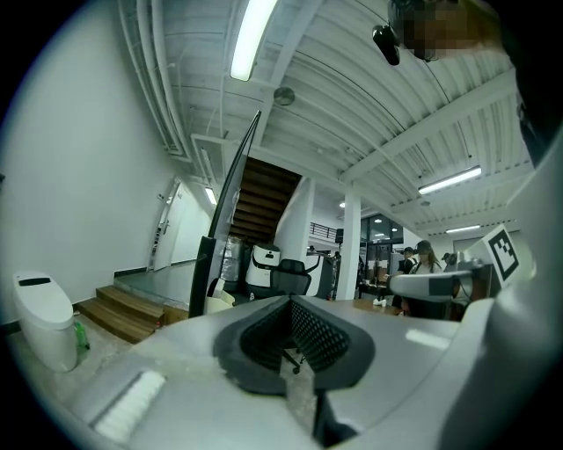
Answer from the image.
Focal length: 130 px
Estimate the camera's range to point <248, 180>.
1. 3.7 metres 2. 2.6 metres
2
Point <203, 181> and point <268, 167>: which is further from the camera?
1. point <268, 167> 2. point <203, 181>
2
Can you tell how far point <318, 141> is from the camera?
1. 0.8 metres 2. 1.8 metres
2
whats closer to the camera point <290, 199> or point <341, 165>
1. point <290, 199> 2. point <341, 165>
2
the depth at point <186, 205>?
1. 3.2 metres 2. 2.1 metres
1
How far would I have to move to get from point <290, 199> to point <268, 167> in a straight line?
1. 0.9 metres 2. 2.9 metres 3. 5.1 metres 4. 1.6 metres
1
What's the spatial distance between point <341, 165> and point <248, 180>?
1. 1.1 metres 2. 1.8 metres
2
